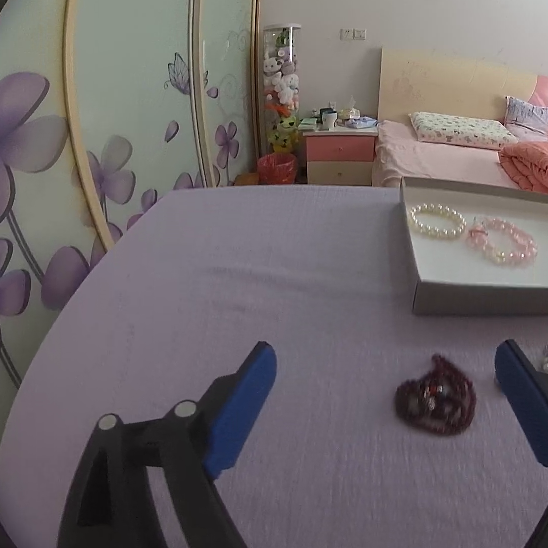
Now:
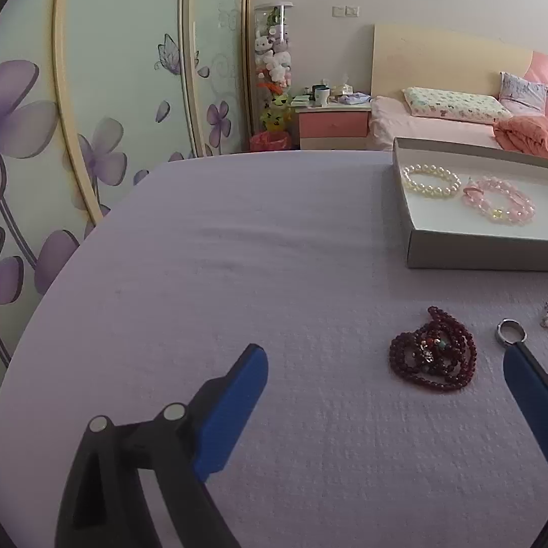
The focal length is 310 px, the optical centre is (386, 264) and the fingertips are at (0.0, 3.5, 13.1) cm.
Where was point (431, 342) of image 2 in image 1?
[434, 390]
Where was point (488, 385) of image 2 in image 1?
[486, 429]
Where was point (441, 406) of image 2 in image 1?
[441, 449]
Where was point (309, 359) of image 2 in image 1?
[318, 404]
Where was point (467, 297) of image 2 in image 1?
[469, 343]
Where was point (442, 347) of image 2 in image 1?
[444, 395]
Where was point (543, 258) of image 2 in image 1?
[543, 304]
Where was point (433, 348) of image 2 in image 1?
[436, 396]
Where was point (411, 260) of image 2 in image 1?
[416, 308]
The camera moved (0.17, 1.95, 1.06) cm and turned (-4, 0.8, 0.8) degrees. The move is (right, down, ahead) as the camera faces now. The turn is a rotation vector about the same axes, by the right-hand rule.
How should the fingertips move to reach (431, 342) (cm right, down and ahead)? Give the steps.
In image 1: (434, 390)
Lens distortion: too large to triangulate
Estimated depth ≈ 17.3 cm
Right of the camera = (x − centre x) × depth ÷ focal length = (431 − 386) × 17.3 ÷ 310 = 2.5 cm
Down from the camera = (y − centre y) × depth ÷ focal length = (342 − 264) × 17.3 ÷ 310 = 4.4 cm
Offset = (right, down, depth) − fingertips = (2.5, 4.4, 17.3) − (0.0, 3.5, 13.1) = (2.5, 0.9, 4.2) cm
Between the fingers? no
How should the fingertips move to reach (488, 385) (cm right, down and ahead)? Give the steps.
In image 1: (486, 429)
Lens distortion: too large to triangulate
Estimated depth ≈ 16.3 cm
Right of the camera ≈ 5.9 cm
Down from the camera ≈ 7.0 cm
Offset = (right, down, depth) − fingertips = (5.9, 7.0, 16.3) − (0.0, 3.5, 13.1) = (5.9, 3.5, 3.2) cm
Between the fingers? no
